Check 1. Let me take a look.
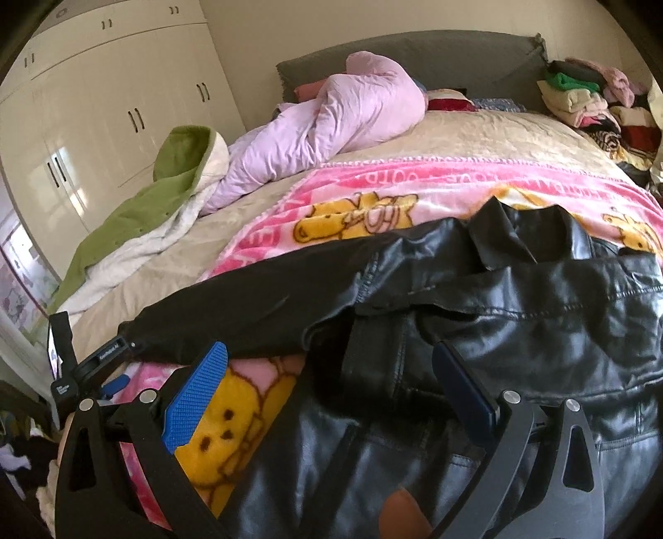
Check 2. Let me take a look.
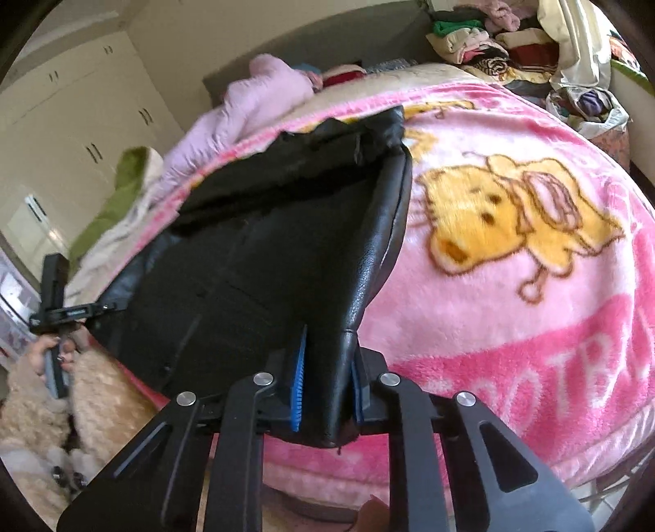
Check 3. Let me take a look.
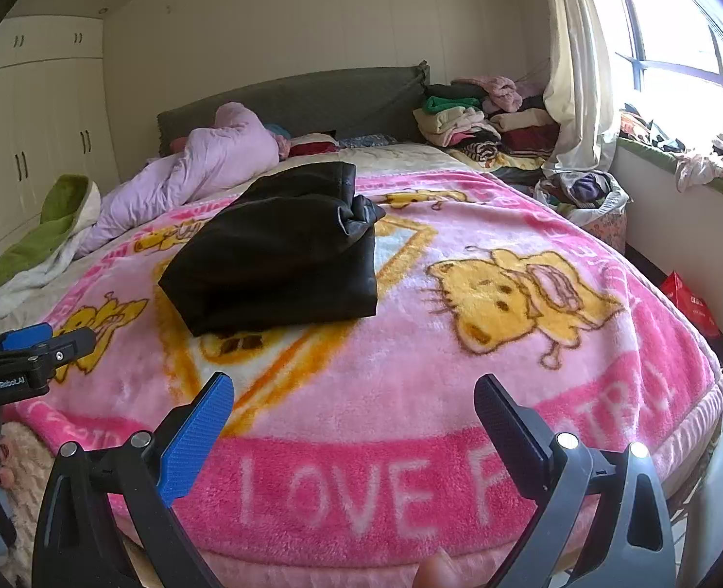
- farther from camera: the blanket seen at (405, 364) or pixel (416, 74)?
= pixel (416, 74)
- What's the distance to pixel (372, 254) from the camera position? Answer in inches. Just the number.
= 11.5
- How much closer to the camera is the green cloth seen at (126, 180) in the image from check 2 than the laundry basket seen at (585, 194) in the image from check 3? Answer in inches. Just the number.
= 11.2
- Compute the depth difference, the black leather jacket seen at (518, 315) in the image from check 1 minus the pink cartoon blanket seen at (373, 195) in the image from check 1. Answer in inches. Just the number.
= -10.6
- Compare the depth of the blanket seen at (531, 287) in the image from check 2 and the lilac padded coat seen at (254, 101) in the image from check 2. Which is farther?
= lilac padded coat
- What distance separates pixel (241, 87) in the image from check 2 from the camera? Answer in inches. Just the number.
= 36.2
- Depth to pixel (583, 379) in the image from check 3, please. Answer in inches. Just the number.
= 7.3
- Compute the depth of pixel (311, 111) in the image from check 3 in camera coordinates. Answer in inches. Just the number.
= 71.5
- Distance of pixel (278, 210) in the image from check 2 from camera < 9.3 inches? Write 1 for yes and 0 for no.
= 0
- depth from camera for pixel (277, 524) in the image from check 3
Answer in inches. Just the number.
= 5.3
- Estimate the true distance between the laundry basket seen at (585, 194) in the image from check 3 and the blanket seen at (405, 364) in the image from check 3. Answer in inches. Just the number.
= 58.5
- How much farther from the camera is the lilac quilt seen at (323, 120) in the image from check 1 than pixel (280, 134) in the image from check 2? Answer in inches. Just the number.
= 7.3
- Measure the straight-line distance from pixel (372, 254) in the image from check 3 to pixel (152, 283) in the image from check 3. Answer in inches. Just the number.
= 14.0
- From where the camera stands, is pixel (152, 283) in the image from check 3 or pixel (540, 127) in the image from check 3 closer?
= pixel (152, 283) in the image from check 3
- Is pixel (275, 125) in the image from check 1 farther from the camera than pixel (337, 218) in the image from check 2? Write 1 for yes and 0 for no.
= 1
